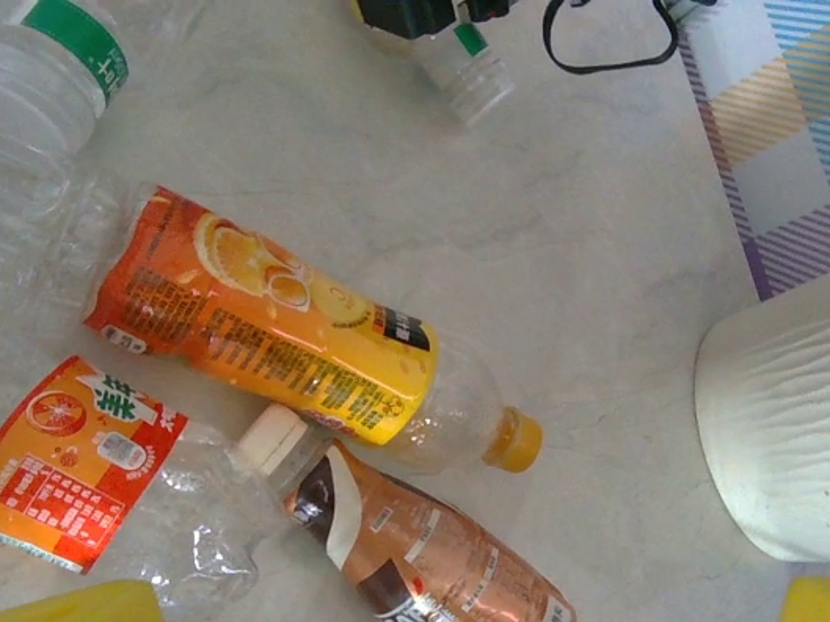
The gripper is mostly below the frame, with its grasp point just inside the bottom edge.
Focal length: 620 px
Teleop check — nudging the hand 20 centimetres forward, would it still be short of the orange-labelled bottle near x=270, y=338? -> No.
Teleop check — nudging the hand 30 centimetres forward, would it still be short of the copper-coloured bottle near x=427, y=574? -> No.
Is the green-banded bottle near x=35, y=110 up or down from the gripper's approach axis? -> In the gripper frame, pointing straight at the green-banded bottle near x=35, y=110 requires the gripper to move up.
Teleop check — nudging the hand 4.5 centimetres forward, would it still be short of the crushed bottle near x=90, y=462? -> Yes.
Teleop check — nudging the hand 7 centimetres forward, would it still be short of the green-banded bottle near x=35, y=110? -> Yes.
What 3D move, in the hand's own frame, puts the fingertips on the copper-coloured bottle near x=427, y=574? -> Shift 1.5 centimetres left, 10.4 centimetres down and 11.8 centimetres forward.
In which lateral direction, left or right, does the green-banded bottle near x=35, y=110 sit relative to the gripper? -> I'm going with left.
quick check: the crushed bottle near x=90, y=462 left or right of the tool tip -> Left.
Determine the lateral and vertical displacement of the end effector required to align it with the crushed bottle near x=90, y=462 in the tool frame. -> The in-plane displacement from the gripper axis to the crushed bottle near x=90, y=462 amounts to 11.0 centimetres left and 2.8 centimetres down.
